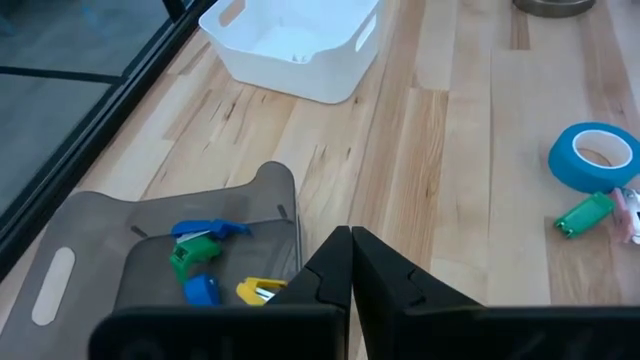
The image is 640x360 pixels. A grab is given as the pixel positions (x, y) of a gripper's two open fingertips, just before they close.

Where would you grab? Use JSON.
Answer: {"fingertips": [[557, 202], [601, 240]]}

